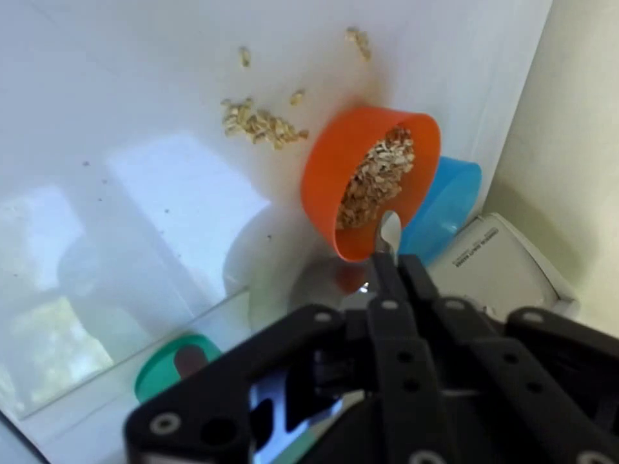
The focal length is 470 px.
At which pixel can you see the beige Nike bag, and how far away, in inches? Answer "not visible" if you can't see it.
not visible
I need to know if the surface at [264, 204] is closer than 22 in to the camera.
yes
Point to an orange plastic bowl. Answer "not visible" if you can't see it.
[331, 155]
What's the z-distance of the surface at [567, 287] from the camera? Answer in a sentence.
From the viewpoint of this photo, the surface at [567, 287] is 25.2 in away.
